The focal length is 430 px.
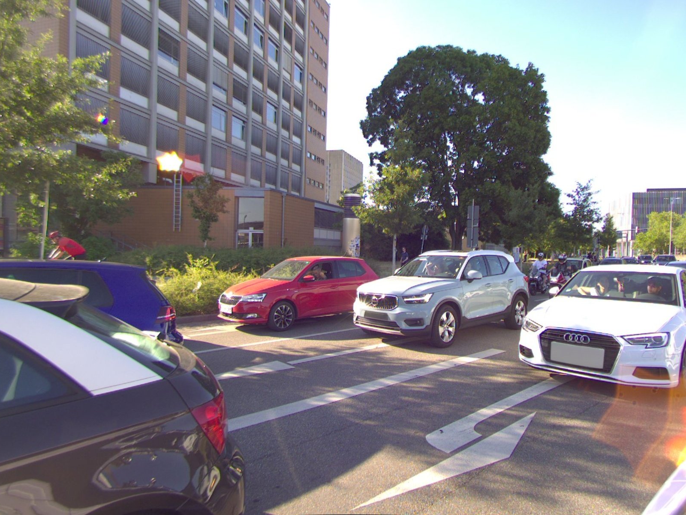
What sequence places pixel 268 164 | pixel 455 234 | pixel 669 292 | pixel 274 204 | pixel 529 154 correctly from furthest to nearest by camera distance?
pixel 268 164, pixel 455 234, pixel 529 154, pixel 274 204, pixel 669 292

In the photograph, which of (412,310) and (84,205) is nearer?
(412,310)

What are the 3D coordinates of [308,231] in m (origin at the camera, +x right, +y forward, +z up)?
(-2.55, 32.34, 1.86)

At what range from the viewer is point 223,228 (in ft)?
92.3

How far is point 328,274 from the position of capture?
9789 mm

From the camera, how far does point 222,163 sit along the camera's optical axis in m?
42.3

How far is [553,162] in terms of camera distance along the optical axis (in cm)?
3404

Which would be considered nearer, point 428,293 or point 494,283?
point 428,293

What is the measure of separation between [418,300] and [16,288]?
5.95 m

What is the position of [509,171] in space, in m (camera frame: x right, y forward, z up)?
(12.38, 31.33, 6.13)

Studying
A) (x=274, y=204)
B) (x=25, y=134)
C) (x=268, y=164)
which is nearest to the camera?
(x=25, y=134)

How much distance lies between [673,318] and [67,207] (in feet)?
95.6

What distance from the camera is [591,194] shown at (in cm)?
3148

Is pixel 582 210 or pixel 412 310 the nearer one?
pixel 412 310

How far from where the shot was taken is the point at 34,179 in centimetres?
801

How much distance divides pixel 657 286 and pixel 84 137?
38.3 feet

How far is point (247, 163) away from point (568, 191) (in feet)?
103

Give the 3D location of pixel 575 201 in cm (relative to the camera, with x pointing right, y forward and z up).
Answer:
(1838, 3312, 421)

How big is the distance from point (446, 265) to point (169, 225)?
24.6m

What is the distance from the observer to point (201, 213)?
2204 cm

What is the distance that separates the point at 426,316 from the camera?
6822 millimetres

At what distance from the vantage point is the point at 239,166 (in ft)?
148

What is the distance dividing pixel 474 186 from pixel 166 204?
21926 mm
